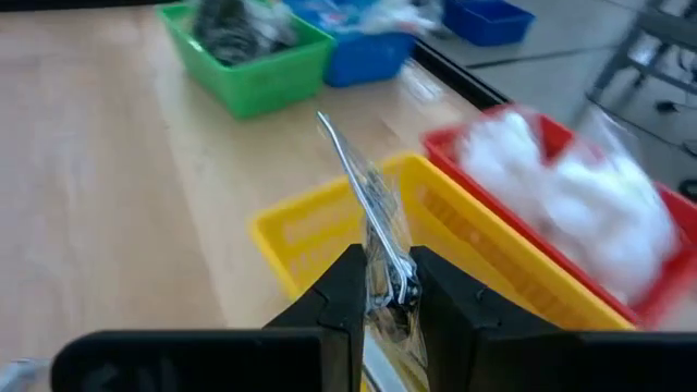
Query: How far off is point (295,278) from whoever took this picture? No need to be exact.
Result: Maybe 204 millimeters.
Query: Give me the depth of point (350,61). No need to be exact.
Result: The depth is 353 millimeters.
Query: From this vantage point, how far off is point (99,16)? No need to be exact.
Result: Approximately 441 millimeters.
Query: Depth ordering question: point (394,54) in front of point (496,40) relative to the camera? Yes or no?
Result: Yes
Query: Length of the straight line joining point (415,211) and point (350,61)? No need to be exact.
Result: About 198 millimeters apart.
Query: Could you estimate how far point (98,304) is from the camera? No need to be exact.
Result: Roughly 197 millimeters.
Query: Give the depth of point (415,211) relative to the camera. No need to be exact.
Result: Looks like 227 millimeters.
